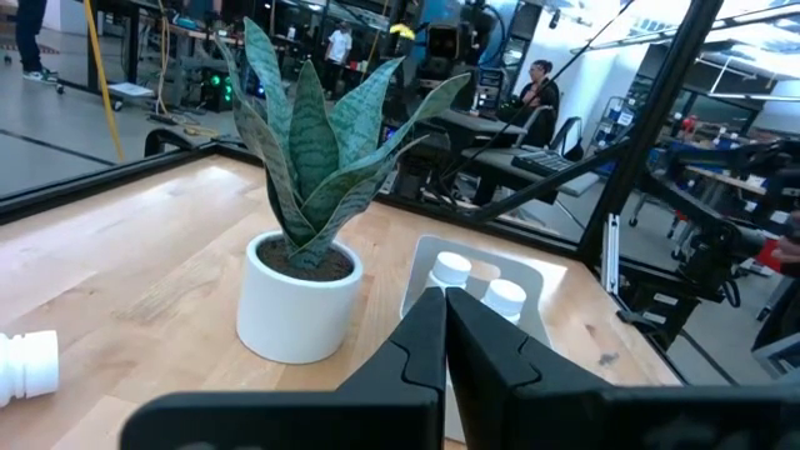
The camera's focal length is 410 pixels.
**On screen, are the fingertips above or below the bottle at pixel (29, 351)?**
Above.

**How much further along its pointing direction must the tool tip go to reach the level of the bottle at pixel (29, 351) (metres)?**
About 0.091 m.

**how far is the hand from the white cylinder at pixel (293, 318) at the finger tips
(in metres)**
About 0.220 m.

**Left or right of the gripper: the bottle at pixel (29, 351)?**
Left.

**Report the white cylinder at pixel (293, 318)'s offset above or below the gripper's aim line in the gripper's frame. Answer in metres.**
Down 0.111 m.

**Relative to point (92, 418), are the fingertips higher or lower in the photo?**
Higher.

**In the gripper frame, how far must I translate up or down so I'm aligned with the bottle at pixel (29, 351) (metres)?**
Down 0.087 m.

